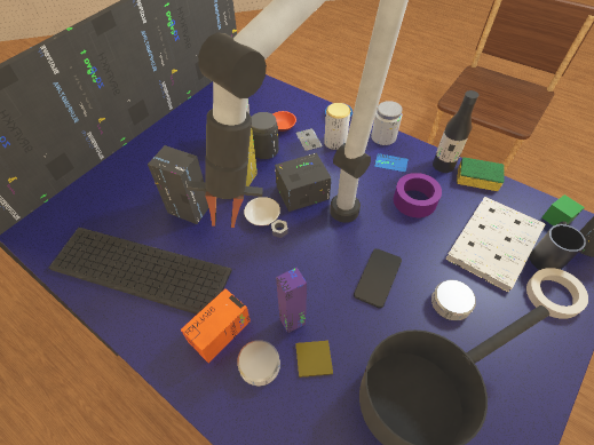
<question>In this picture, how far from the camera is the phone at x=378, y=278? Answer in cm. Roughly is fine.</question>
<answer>95</answer>
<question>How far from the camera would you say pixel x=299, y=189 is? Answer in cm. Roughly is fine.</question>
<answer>102</answer>
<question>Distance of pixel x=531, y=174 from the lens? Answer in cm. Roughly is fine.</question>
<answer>240</answer>
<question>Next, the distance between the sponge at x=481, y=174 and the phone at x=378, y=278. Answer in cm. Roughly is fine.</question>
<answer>42</answer>
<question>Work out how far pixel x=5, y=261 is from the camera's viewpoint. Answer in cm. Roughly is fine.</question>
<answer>205</answer>
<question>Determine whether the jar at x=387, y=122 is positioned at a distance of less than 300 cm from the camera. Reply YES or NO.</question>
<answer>YES</answer>
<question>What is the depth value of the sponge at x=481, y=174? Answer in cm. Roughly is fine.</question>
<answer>110</answer>
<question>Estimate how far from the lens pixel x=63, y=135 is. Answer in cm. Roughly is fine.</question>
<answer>106</answer>
